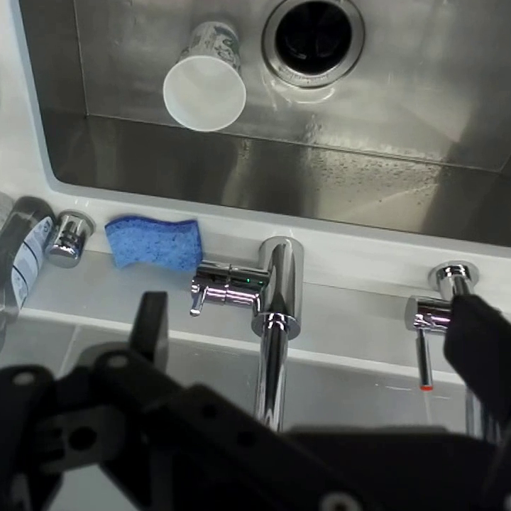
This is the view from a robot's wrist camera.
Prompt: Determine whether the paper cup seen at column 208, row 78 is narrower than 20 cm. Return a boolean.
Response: true

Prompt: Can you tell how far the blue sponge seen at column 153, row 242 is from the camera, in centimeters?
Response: Maybe 61.5 cm.

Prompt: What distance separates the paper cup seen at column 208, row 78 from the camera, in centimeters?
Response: Estimated at 55.4 cm.

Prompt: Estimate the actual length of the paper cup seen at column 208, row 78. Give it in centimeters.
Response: I'd guess 12.4 cm.

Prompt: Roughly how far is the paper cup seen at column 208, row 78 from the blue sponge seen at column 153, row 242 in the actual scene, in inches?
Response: About 7.7 in.

